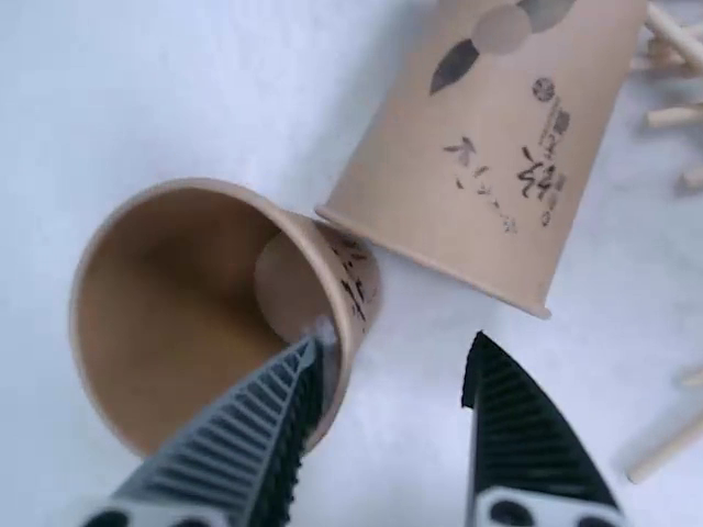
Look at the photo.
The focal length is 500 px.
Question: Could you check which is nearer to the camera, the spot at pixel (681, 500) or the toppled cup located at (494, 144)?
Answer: the toppled cup located at (494, 144)

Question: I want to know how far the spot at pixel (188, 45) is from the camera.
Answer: approx. 18.6cm

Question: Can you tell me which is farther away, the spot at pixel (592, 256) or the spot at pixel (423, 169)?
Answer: the spot at pixel (592, 256)

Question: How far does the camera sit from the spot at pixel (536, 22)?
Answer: approx. 11.2cm

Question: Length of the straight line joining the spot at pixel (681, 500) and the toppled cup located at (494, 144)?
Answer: approx. 14.4cm

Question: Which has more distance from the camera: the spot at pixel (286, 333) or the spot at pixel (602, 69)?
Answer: the spot at pixel (286, 333)

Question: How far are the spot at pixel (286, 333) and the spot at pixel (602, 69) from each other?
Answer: approx. 13.5cm

